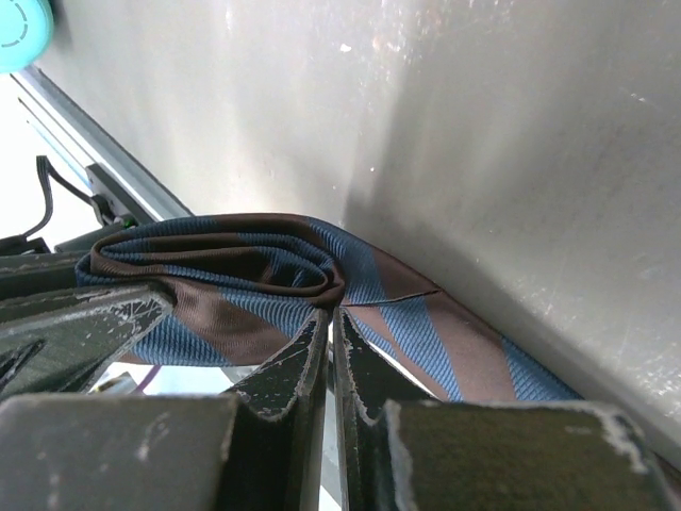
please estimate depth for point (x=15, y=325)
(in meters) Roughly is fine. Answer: Approx. 0.10 meters.
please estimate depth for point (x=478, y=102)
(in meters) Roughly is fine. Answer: Approx. 0.11 meters.
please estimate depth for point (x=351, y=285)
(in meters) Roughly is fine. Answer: Approx. 0.15 meters.
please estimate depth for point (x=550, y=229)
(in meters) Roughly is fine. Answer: Approx. 0.11 meters.
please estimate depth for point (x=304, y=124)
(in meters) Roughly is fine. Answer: Approx. 0.16 meters.
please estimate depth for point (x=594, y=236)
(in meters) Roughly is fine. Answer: Approx. 0.11 meters.
